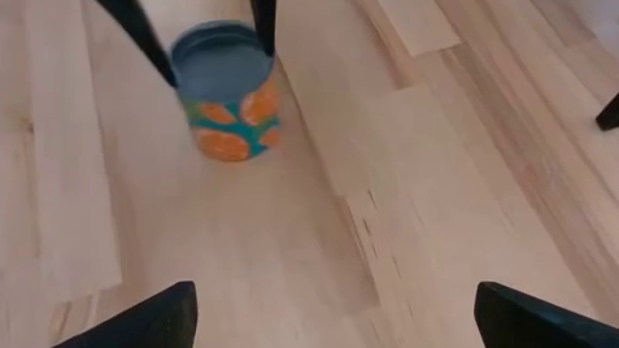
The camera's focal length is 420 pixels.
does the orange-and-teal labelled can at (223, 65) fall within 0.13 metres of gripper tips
no
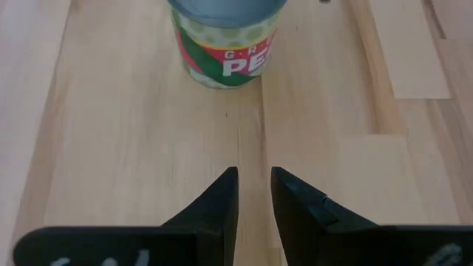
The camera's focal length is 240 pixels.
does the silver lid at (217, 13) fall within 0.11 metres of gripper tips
yes
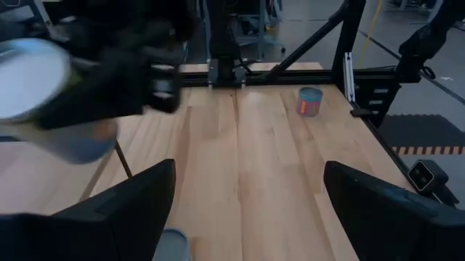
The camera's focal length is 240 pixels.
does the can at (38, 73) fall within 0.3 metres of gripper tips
yes
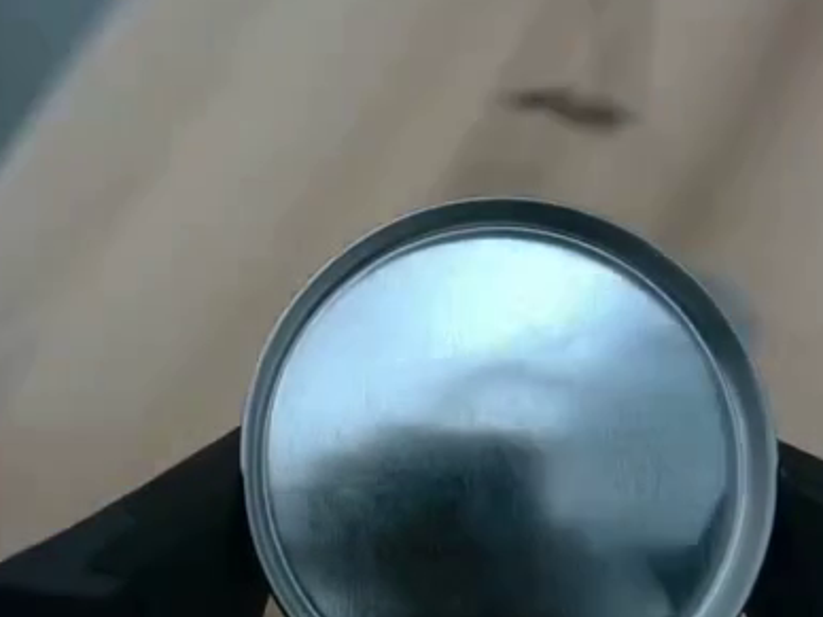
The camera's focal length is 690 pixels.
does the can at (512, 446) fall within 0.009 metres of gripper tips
no
